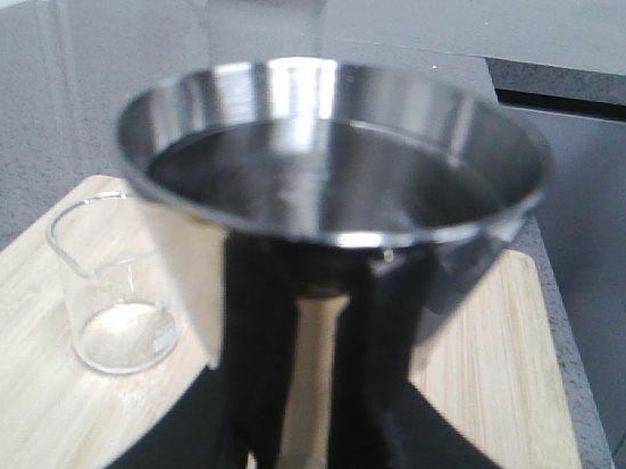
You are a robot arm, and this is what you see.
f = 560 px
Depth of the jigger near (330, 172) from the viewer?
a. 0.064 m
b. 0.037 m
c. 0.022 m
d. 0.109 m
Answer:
d
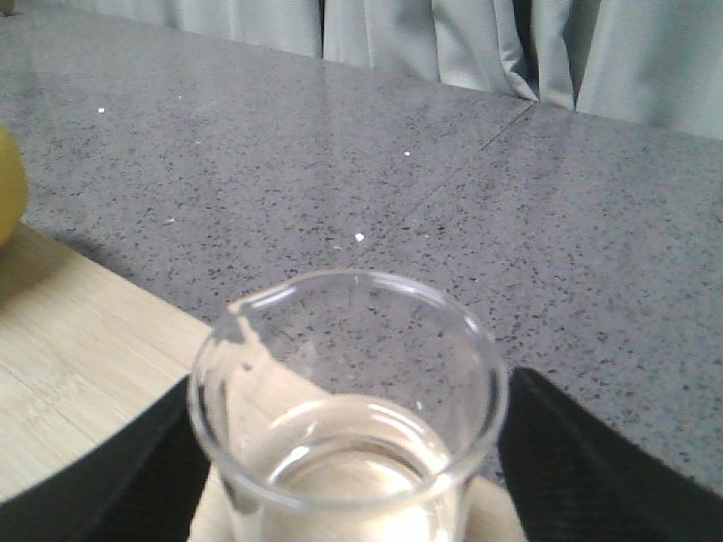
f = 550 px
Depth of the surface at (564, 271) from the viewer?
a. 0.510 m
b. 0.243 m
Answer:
b
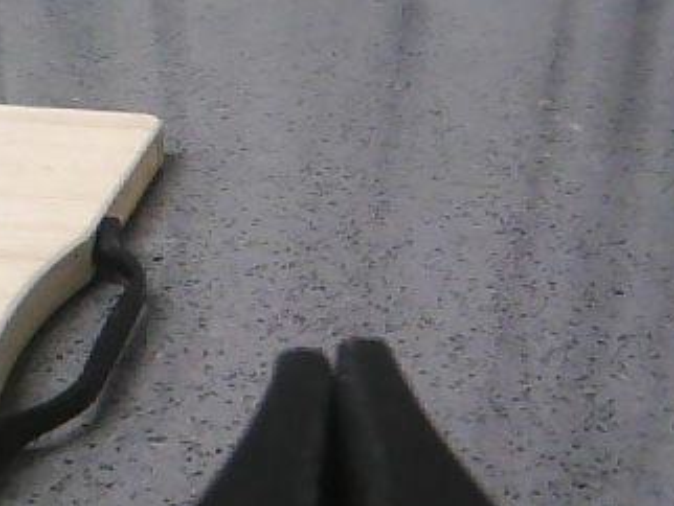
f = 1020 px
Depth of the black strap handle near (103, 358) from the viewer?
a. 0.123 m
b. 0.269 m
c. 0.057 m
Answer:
b
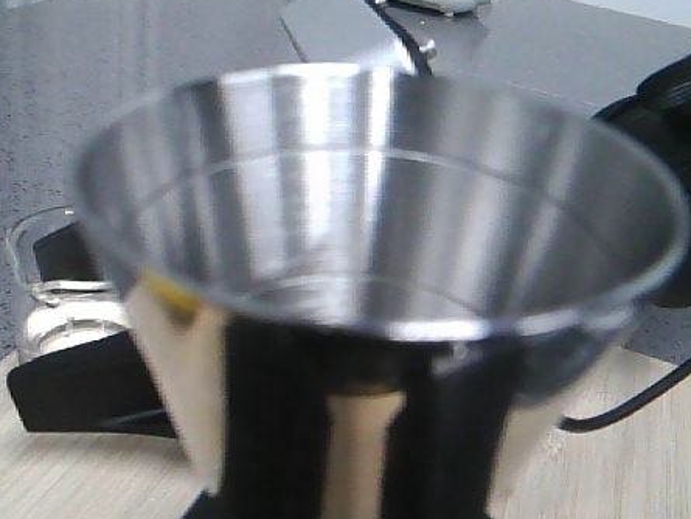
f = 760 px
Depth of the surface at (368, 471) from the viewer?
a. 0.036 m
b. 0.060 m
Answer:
b
